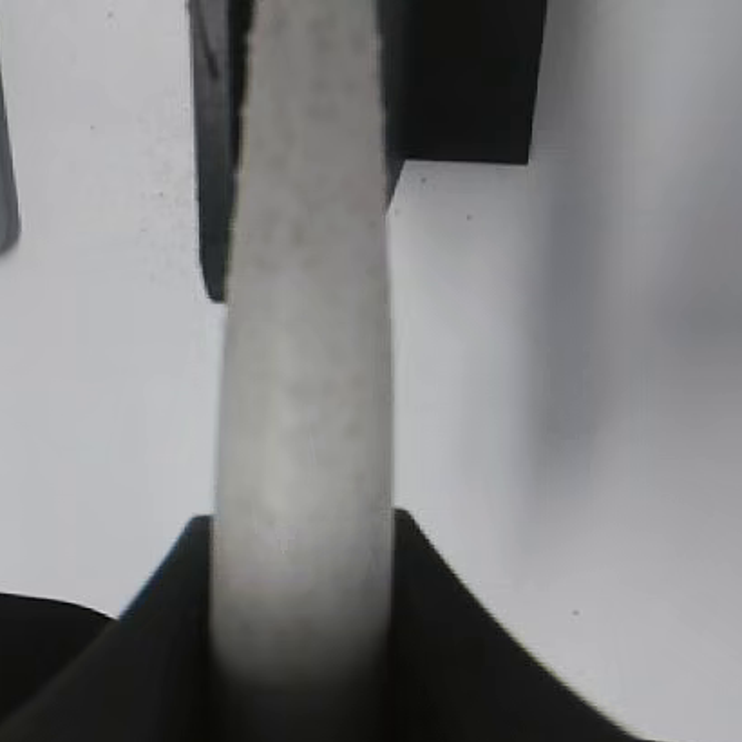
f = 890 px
The three-part move needed to put the fingertips on the knife stand located at x=462, y=82 is 4.0 cm to the right, 5.5 cm up and 12.0 cm forward.
